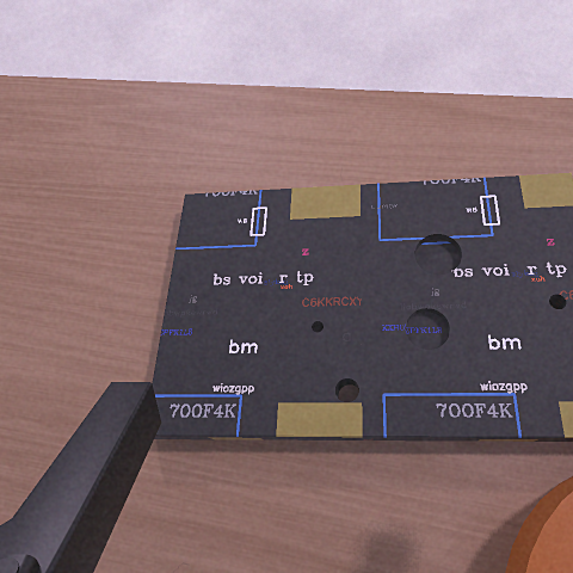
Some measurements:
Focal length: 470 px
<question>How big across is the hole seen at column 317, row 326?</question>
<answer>about 0.5 cm</answer>
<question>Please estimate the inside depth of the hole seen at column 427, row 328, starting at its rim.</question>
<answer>about 0.4 cm</answer>
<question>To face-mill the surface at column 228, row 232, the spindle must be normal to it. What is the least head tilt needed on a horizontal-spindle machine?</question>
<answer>about 90°</answer>
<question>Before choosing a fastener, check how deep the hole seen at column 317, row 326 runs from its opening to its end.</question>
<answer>about 0.5 cm</answer>
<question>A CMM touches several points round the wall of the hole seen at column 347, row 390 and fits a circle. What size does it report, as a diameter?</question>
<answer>about 0.9 cm</answer>
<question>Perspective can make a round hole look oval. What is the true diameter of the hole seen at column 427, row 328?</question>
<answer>about 1.7 cm</answer>
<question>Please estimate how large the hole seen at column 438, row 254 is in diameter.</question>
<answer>about 1.9 cm</answer>
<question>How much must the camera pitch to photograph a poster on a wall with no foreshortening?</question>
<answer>about 63°</answer>
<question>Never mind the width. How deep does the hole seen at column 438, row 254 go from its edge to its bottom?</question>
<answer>about 0.5 cm</answer>
